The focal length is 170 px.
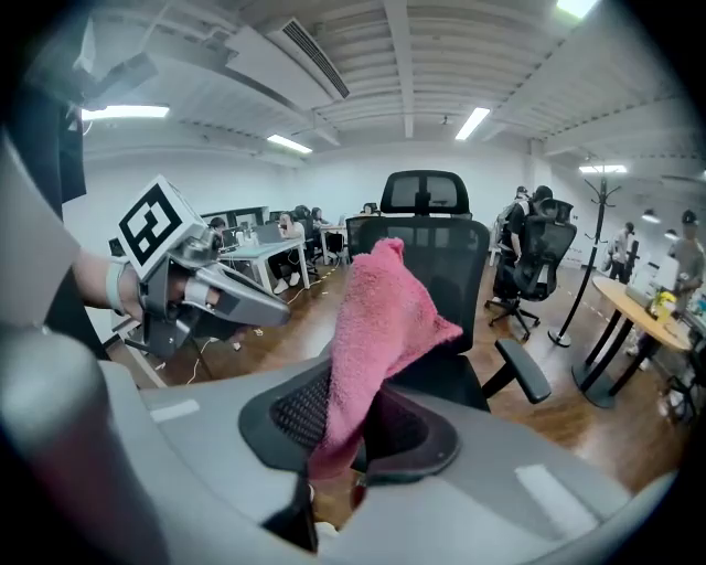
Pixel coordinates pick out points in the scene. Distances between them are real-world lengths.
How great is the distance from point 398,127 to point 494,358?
165.84 inches

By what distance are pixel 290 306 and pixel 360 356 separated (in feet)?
6.65

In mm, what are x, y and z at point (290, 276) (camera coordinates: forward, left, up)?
(2354, 927, 51)

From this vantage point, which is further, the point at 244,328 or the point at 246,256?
the point at 246,256

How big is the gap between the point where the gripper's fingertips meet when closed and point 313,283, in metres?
2.45

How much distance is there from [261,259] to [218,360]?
3.276ft

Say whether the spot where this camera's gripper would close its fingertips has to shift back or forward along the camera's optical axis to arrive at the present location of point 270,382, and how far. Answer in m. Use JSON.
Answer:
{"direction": "back", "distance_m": 0.048}

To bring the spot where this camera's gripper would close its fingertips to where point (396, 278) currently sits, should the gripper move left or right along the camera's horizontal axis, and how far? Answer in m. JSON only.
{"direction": "right", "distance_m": 0.032}

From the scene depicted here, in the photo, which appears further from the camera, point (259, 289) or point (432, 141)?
point (432, 141)

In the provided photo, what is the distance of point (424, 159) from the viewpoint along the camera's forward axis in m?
2.96

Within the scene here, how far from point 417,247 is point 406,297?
527mm

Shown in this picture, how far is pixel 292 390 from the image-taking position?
0.192ft

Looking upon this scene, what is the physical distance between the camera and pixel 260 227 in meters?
1.68

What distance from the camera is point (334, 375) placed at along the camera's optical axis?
82 mm

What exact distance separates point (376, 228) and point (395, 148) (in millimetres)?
3702

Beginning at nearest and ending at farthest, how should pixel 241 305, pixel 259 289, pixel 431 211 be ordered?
pixel 241 305 → pixel 259 289 → pixel 431 211

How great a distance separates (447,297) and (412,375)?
1.024 feet

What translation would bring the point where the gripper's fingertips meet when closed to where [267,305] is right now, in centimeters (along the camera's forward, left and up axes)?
(3.1, 7.0, 3.0)

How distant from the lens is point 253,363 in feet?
3.78

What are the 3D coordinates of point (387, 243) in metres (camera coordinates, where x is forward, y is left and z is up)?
(0.111, -0.023, 0.025)

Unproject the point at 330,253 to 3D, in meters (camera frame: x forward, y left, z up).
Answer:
(3.360, 0.478, 0.547)

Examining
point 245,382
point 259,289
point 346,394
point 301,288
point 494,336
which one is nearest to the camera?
point 245,382

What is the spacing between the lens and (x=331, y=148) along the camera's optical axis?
324.3cm

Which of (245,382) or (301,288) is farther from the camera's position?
(301,288)

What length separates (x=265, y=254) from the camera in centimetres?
146.6

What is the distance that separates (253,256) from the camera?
1.42 m

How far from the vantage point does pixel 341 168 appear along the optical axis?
342.9 cm
